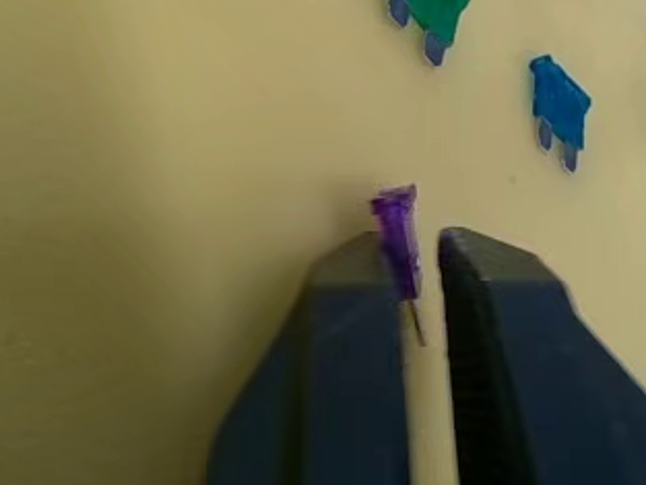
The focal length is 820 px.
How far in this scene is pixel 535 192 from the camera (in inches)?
5.83

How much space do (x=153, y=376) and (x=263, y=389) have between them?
1.1 centimetres

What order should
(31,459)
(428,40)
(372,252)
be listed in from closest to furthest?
1. (31,459)
2. (372,252)
3. (428,40)

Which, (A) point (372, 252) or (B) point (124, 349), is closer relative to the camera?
(B) point (124, 349)

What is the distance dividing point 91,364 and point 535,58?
0.12 m

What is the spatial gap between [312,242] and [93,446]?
3.7cm

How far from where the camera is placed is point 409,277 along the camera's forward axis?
0.10 meters

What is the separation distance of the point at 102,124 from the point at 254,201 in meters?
0.02

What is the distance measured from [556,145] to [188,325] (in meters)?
0.10

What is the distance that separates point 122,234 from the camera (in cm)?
8.0

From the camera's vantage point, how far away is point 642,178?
0.639 ft

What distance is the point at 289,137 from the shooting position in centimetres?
10.0

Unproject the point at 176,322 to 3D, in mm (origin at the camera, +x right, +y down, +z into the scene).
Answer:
(-15, 8, 82)

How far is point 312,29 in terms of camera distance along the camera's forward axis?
0.11 metres

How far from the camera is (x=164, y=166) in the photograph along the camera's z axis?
0.09 metres

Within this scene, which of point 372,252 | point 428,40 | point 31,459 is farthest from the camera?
point 428,40

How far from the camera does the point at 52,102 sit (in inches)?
3.05

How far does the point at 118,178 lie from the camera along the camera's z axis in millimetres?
81

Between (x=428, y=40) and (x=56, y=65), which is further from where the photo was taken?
(x=428, y=40)

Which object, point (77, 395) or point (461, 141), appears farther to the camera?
point (461, 141)

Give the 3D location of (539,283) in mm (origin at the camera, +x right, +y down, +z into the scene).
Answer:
(21, 4, 81)

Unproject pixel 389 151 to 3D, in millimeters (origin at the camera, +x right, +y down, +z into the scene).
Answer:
(9, -13, 115)

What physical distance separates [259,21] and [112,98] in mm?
26
